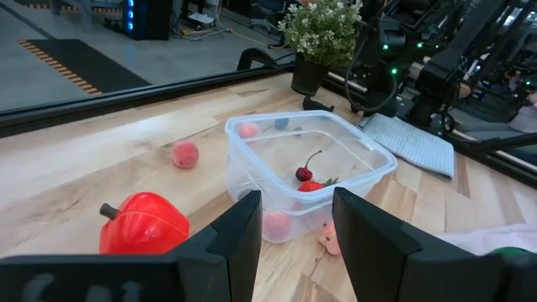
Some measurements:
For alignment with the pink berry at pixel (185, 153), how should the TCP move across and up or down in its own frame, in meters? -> left: 0.108, then down: 0.050
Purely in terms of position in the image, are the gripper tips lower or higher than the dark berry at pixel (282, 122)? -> lower
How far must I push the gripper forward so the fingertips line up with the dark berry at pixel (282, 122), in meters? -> 0.203
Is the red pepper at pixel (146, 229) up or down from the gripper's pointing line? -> down
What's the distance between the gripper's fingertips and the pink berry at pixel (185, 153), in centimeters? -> 22.6
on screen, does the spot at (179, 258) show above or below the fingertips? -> below
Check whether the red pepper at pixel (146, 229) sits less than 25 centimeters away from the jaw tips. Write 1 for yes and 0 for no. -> 1
